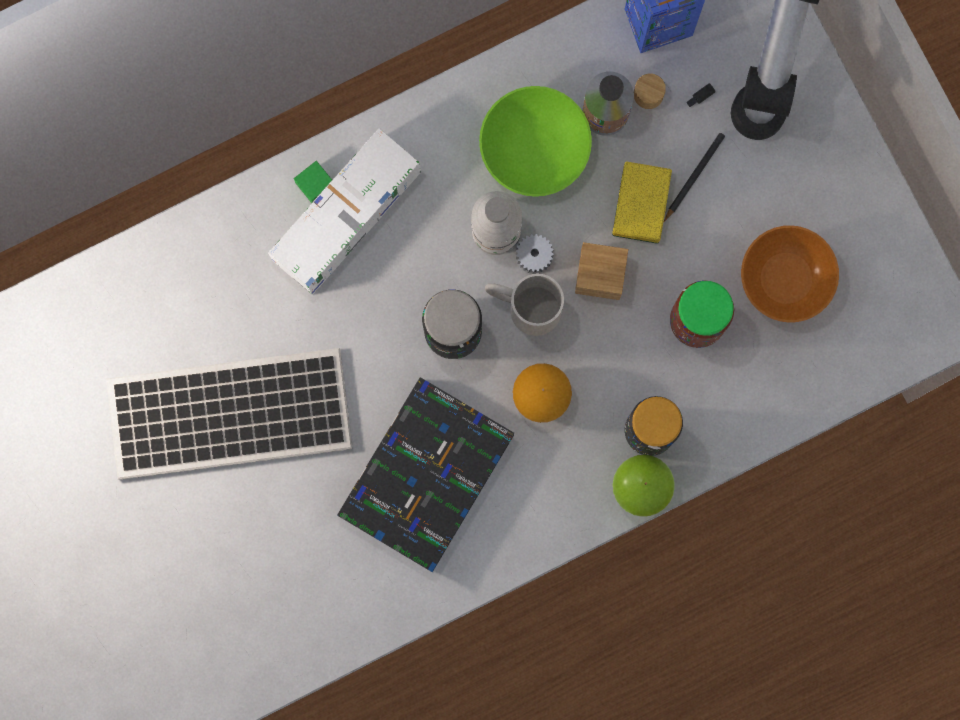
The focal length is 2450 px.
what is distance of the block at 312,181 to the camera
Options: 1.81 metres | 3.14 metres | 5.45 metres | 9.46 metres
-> 3.14 metres
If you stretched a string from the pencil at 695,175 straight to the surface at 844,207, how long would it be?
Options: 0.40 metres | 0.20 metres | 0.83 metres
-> 0.20 metres
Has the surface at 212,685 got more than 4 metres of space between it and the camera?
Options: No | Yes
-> No
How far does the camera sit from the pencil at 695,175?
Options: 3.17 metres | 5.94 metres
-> 3.17 metres
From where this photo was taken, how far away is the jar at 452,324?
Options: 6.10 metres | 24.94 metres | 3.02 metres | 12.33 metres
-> 3.02 metres
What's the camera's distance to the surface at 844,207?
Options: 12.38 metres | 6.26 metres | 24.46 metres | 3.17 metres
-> 3.17 metres
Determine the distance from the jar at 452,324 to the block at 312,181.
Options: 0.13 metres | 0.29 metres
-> 0.29 metres
